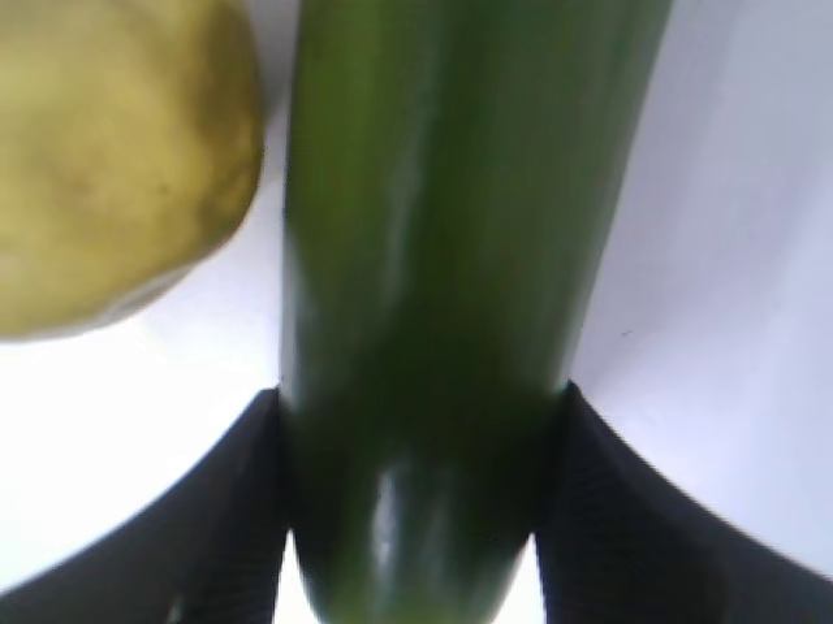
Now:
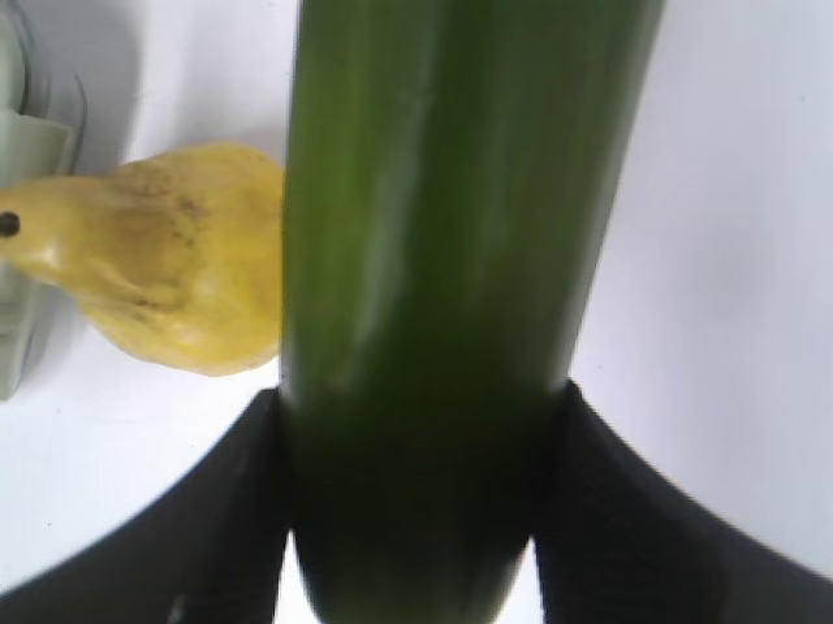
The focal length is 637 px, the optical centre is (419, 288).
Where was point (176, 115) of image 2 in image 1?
out of view
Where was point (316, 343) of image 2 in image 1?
moved
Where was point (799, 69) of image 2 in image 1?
out of view
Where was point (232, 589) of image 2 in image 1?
on the gripper
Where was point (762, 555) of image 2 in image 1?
on the gripper
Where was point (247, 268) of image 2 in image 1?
[10, 127]
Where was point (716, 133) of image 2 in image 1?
out of view
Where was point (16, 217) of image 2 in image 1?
out of view
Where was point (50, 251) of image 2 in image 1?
out of view
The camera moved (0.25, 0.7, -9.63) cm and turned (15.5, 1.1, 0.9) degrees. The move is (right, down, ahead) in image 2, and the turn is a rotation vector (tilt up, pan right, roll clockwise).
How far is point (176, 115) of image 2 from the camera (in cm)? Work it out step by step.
In image 1: out of view, so can't triangulate
Estimated depth ~ 21.6 cm
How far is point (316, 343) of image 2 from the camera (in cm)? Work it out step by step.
In image 1: it moved, so can't triangulate
Estimated depth ~ 8.9 cm
